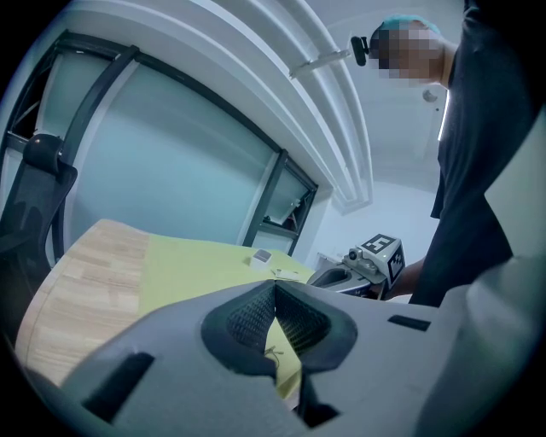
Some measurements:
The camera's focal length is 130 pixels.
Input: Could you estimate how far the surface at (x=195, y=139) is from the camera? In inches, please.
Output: 32.2in
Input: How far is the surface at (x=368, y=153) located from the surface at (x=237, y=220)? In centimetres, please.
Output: 153.4cm
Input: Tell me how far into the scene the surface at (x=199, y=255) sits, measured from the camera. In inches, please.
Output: 21.9in
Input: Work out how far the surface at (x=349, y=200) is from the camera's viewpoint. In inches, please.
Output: 99.9in
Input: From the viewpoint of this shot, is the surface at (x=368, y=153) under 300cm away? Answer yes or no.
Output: yes
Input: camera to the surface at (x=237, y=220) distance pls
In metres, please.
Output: 1.308m
